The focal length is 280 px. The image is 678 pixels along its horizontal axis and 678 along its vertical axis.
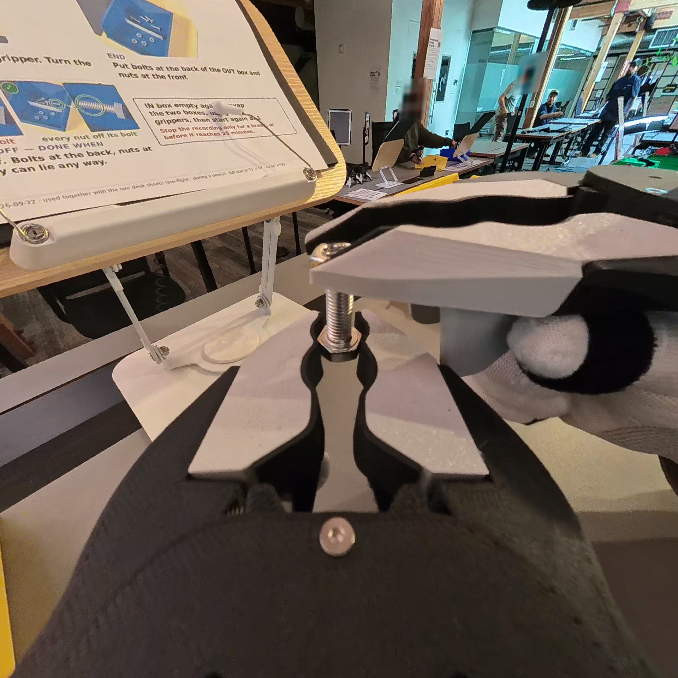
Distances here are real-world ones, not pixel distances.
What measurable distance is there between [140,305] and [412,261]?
1695 millimetres

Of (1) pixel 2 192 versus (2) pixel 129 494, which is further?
(1) pixel 2 192

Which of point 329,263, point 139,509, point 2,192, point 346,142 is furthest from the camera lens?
point 346,142

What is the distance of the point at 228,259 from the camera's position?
318.4 cm

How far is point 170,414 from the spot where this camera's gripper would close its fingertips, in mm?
220

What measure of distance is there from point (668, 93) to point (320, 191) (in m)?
8.154

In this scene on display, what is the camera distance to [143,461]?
65 millimetres

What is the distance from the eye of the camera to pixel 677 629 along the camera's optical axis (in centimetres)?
15.6

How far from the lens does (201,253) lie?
1.799m

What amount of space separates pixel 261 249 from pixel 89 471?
3.417m

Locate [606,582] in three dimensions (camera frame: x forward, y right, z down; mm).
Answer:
(172, 162, 147)

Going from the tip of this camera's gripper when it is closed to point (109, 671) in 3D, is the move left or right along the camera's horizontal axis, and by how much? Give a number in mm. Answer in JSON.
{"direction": "left", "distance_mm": 30}

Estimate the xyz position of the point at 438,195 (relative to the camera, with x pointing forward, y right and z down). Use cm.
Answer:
(9.9, 3.5, -5.0)

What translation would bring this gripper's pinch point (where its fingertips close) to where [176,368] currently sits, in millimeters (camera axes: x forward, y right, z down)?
(173, -180, 43)

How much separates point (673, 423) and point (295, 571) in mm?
134

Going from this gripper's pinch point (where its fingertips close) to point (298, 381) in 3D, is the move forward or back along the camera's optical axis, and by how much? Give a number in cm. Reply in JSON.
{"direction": "back", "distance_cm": 5.6}

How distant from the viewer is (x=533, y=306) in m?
0.072

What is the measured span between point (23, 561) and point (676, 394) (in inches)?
14.04

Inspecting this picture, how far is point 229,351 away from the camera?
12.73 inches

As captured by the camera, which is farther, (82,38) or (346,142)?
(346,142)

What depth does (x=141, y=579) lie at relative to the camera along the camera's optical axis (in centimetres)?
4.4

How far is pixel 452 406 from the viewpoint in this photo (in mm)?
78

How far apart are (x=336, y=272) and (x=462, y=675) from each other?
75 millimetres

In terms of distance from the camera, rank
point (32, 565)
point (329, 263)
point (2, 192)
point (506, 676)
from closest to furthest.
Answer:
point (506, 676) → point (329, 263) → point (2, 192) → point (32, 565)

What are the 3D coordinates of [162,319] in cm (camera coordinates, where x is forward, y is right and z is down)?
(39.5, -24.5, -2.7)

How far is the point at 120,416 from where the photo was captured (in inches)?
10.76

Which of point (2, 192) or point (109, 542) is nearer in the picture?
point (109, 542)
